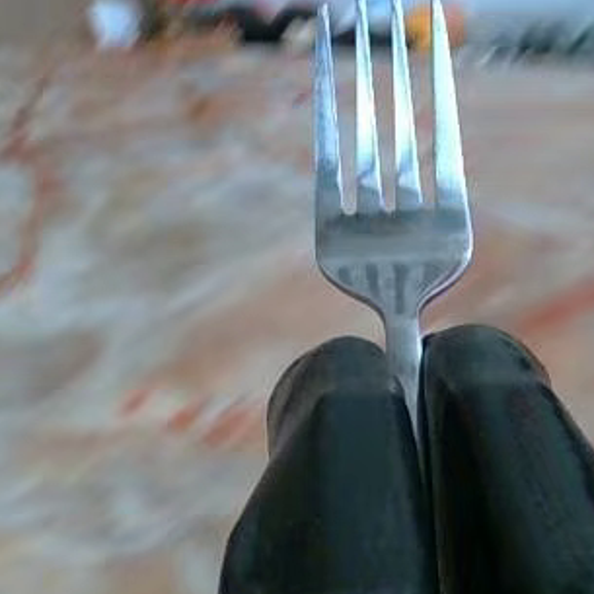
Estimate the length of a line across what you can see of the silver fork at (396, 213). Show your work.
True span ~ 2.3 cm
Endpoints: (315, 215), (467, 213)
Apparent span = sqrt((467 - 315)**2 + (215 - 213)**2) = 152 px
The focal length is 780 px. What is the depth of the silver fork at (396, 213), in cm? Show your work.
Depth = focal length * true span / apparent span = 780 * 2.3 / 152 = 11.8 cm
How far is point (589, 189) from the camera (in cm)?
48.8
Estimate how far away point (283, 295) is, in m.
0.38
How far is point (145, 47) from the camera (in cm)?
86.0
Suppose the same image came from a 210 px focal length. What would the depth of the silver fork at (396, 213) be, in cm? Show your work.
Depth = focal length * true span / apparent span = 210 * 2.3 / 152 = 3.2 cm
